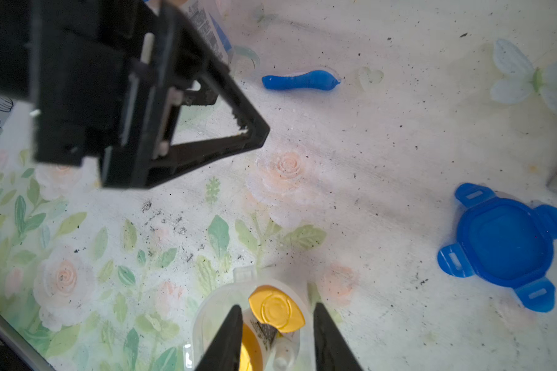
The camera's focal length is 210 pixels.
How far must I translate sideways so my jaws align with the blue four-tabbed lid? 24.1 cm right
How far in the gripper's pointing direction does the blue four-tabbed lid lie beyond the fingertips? roughly 11.4 cm
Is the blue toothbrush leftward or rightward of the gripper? right
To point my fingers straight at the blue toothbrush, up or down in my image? up
